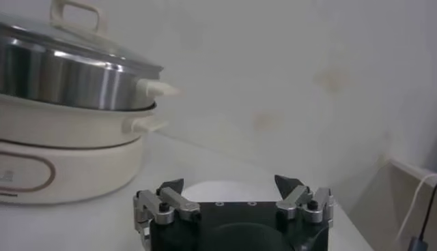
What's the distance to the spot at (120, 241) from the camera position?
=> ~11 inches.
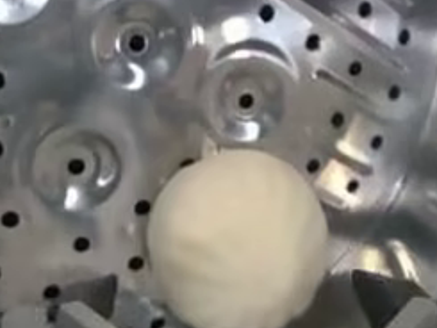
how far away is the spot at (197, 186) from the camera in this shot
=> ~9 inches.
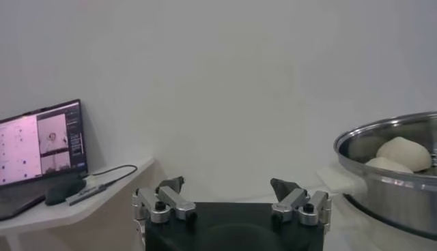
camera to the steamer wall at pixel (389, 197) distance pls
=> ~11 inches.
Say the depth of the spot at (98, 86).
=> ~30 inches.
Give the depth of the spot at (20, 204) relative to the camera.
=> ~20 inches.
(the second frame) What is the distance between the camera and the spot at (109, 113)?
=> ~8 inches.
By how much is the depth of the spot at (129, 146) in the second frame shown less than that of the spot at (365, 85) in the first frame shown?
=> 17 inches.
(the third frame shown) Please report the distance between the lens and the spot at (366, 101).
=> ~25 inches.
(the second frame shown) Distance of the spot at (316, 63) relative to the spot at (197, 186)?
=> ~3 inches.
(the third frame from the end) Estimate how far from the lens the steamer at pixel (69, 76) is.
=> ~10 inches.
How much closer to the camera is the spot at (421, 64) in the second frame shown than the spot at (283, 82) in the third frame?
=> 17 inches.
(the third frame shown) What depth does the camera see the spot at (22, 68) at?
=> ~31 inches.
